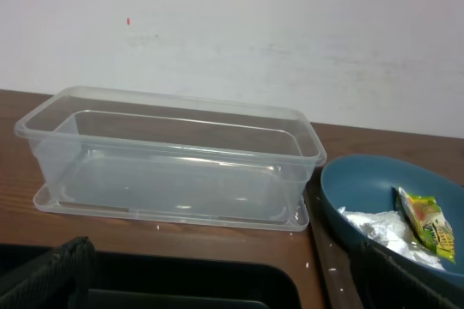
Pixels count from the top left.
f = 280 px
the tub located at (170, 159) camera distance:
31 cm
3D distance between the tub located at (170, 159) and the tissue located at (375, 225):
24 cm
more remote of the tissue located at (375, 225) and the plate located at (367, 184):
the plate
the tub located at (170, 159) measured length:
30 cm
